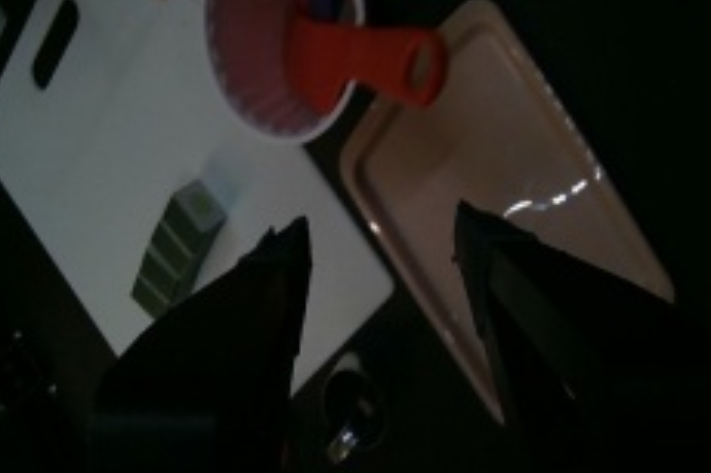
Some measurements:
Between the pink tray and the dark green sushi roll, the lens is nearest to the pink tray.
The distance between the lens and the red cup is eleven inches.
